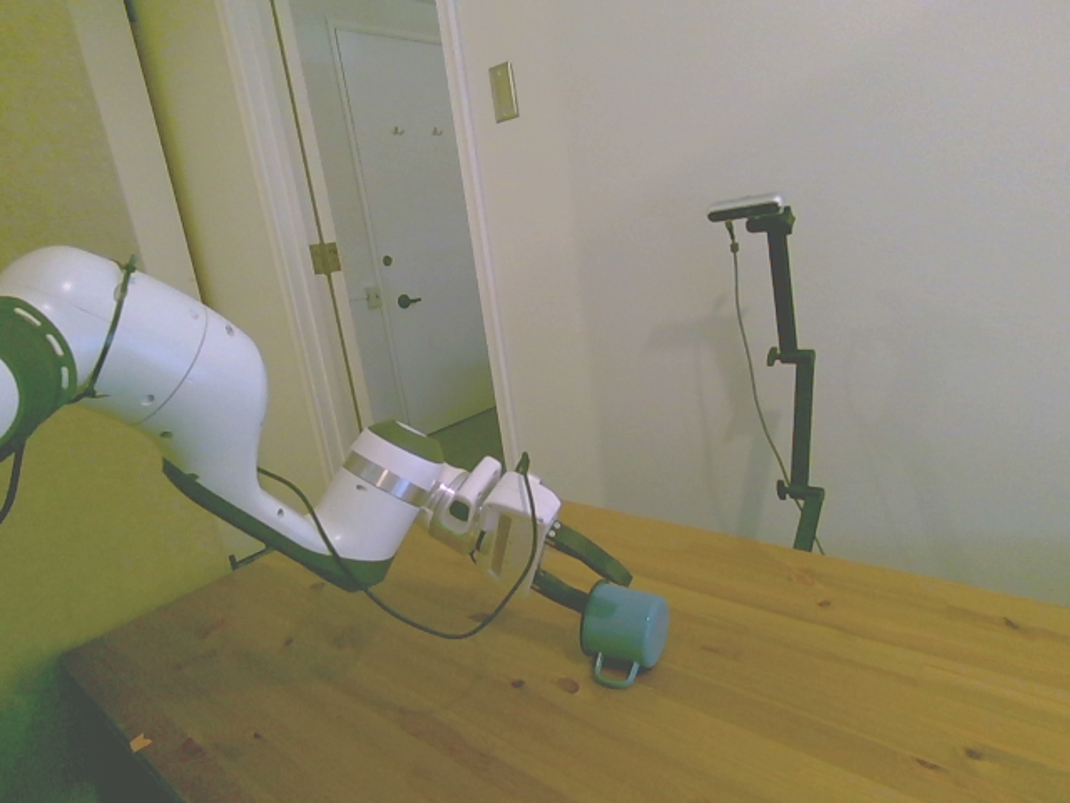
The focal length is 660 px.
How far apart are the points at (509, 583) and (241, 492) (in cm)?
35.2
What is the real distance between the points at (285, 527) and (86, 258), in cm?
27.3
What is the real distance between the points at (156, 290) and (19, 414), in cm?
14.2
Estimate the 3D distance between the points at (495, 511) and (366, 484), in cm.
13.9
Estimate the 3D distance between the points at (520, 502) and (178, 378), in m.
0.336
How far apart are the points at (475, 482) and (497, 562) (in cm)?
13.7
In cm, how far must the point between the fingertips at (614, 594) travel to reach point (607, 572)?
5.3
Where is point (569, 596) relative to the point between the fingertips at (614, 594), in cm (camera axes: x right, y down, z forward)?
-4.8, 1.2, 3.5
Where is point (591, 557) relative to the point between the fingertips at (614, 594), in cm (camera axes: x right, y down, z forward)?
-2.9, -4.9, -3.5
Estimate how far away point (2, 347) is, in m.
0.362
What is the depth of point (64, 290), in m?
0.431
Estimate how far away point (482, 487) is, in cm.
69.9
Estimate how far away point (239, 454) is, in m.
0.542
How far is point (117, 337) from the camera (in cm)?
45.0
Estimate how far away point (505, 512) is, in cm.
69.8
